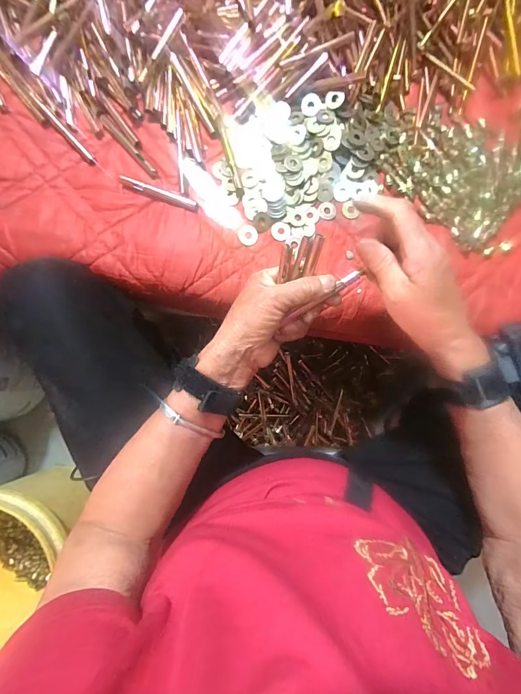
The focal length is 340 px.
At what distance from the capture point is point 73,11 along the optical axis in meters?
0.40

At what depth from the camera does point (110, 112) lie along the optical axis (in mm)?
418

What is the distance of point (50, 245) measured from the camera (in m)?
0.39

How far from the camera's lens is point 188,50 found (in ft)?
1.34

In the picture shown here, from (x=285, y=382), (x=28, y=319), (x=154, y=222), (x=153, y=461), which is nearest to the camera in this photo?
(x=153, y=461)

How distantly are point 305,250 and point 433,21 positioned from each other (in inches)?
14.59

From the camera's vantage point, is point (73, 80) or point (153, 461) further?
point (73, 80)

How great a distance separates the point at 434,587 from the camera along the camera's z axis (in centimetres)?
23.7

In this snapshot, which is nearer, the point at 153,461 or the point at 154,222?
the point at 153,461

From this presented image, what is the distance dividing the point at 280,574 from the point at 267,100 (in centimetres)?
48.9

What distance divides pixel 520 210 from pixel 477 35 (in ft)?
0.70

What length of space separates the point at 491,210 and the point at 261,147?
287 millimetres

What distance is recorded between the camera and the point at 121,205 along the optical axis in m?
0.41

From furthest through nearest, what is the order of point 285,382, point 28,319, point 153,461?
point 285,382 > point 28,319 > point 153,461

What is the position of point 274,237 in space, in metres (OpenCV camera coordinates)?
(0.019, -0.129, 0.408)

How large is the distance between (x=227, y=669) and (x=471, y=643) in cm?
16.5

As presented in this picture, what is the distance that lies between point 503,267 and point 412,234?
228mm

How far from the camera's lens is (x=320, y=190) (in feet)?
1.35

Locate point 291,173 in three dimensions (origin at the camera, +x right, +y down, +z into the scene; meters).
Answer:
(0.039, -0.202, 0.404)

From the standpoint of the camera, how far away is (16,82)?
416 millimetres

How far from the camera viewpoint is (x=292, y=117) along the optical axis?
16.30 inches

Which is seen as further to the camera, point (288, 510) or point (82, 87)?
point (82, 87)

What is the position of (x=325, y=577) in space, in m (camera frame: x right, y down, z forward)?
(0.046, 0.161, 0.227)
